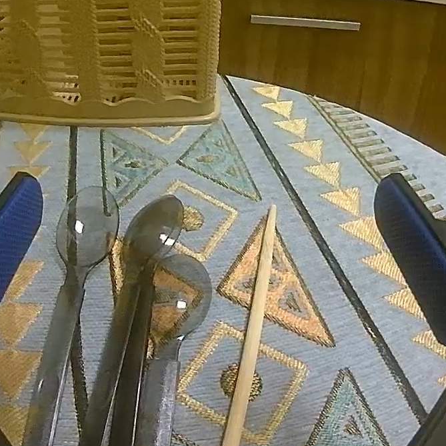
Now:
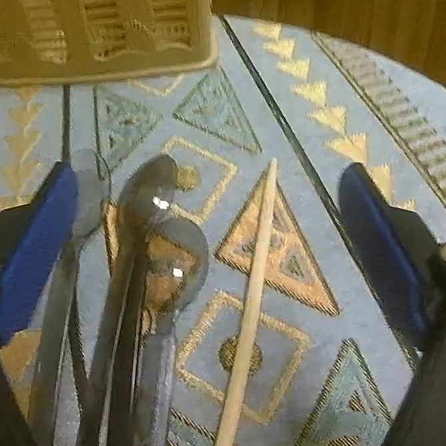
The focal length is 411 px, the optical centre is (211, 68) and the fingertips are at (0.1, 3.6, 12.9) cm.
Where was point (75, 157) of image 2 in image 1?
[82, 193]
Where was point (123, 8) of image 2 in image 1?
[136, 57]
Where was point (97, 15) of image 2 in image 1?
[109, 61]
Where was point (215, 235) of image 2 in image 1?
[217, 271]
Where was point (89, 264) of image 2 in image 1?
[93, 292]
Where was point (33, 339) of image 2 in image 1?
[31, 358]
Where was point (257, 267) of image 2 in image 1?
[257, 302]
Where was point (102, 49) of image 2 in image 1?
[111, 94]
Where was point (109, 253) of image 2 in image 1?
[113, 283]
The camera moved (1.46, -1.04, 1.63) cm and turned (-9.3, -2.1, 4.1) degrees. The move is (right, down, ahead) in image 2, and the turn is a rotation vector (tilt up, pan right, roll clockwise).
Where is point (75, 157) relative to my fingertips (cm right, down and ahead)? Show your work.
Same point in image 1: (82, 193)
Lens distortion: large, but it mostly cancels out here
Without the rotation = (82, 193) rotated by (9.3, 2.1, -4.1) degrees = (109, 130)
Disparity in x = 109 - 75 = 34 px
Pixels from centre = 109 - 211 = -102 px
Depth = (focal length * move right - pixels from centre * move ahead) / disparity = (411 * 1.46 - (-102) * 1.63) / 34 = (600.06 - (-166.26)) / 34 = 766.32 / 34 = 22.5 cm
Right of the camera ~ -7.8 cm
Down from the camera ~ 5.1 cm
Offset = (right, down, depth) - fingertips = (-7.8, 5.1, 22.5) - (0.1, 3.6, 12.9) = (-7.9, 1.5, 9.6) cm
Between the fingers? no
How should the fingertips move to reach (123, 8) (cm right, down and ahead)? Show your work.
Same point in image 1: (136, 57)
Lens distortion: too large to triangulate
Estimated depth ~ 26.3 cm
Right of the camera ~ -5.8 cm
Down from the camera ~ -4.0 cm
Offset = (right, down, depth) - fingertips = (-5.8, -4.0, 26.3) - (0.1, 3.6, 12.9) = (-5.9, -7.6, 13.4) cm
Between the fingers? no
